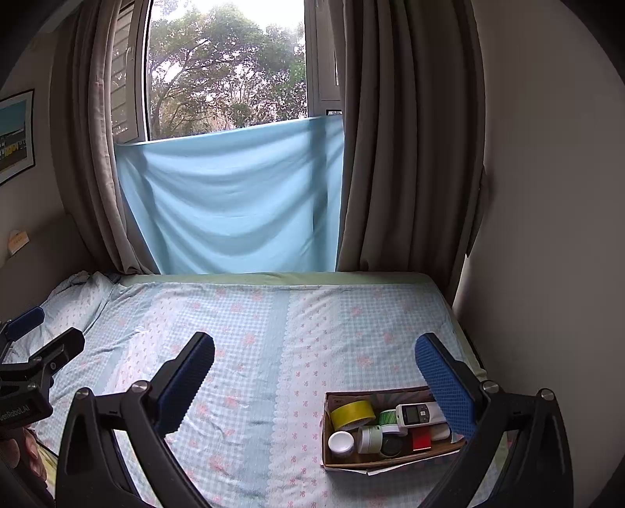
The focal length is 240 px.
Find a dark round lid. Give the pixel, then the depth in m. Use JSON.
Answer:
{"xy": [391, 446], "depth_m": 0.387}

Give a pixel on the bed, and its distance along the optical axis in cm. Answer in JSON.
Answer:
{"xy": [254, 344], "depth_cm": 70.8}

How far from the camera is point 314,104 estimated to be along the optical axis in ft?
2.784

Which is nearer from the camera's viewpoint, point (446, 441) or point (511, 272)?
point (446, 441)

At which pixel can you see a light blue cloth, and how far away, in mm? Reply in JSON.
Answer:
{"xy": [234, 203], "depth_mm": 1084}

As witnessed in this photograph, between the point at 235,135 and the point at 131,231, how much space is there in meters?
0.775

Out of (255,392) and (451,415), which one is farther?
(255,392)

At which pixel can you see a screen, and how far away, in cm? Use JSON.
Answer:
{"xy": [413, 414], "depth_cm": 41.6}

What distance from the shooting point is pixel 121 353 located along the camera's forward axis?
630 mm

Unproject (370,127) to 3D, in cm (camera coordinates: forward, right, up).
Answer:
(70.0, 19.4, 47.3)

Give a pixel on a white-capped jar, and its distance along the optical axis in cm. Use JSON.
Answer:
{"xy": [341, 442], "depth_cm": 36.5}

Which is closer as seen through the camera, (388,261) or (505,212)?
(505,212)

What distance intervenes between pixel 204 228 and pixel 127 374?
815mm

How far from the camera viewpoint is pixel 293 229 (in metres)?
1.151

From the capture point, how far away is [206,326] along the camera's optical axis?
2.513 ft

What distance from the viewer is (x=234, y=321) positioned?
79.2 cm

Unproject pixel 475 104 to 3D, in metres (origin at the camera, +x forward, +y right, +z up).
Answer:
(0.566, 0.588, 0.589)

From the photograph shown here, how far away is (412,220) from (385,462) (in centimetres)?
85.0

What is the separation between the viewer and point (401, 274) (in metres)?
0.980

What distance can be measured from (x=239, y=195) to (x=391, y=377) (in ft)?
3.206

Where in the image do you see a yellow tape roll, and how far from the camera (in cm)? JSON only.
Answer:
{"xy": [352, 414], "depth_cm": 42.6}

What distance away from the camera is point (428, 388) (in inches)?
17.74

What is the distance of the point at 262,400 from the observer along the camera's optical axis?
551 mm
